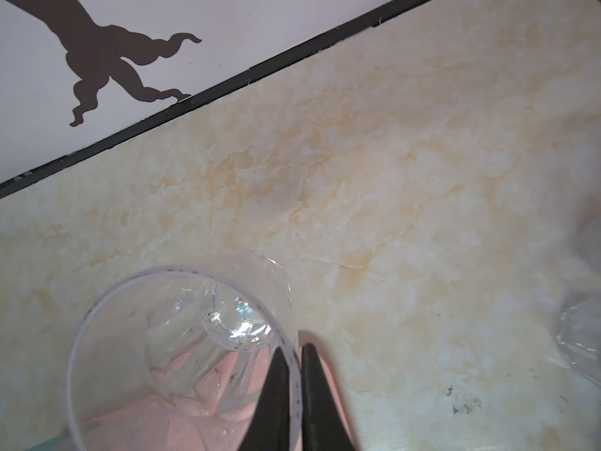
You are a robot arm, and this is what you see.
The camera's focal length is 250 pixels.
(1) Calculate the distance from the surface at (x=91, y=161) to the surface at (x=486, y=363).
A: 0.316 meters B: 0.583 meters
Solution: B
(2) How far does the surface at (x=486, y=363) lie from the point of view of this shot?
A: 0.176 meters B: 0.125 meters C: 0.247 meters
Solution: C
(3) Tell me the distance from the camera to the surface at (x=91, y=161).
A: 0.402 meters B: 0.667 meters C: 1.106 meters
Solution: A
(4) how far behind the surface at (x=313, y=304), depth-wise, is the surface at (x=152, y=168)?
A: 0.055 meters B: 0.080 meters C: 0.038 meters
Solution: B
